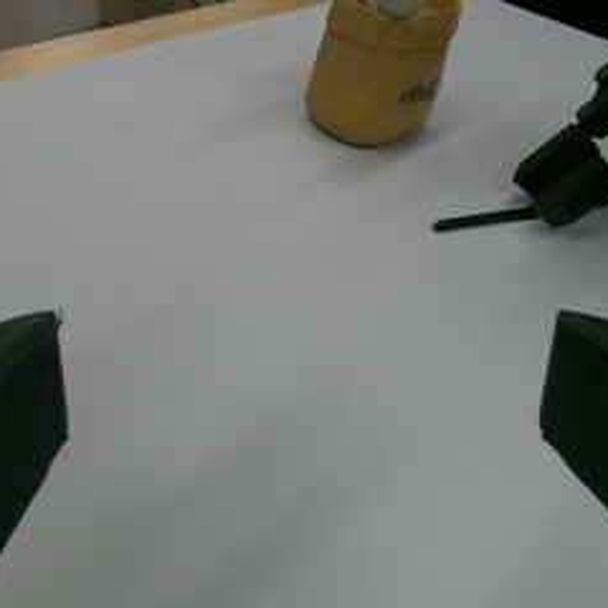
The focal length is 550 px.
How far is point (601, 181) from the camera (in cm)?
27.2
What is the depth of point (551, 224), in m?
0.290
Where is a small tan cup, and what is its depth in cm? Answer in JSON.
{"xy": [381, 57], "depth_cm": 30.3}
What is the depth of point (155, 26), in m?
0.502
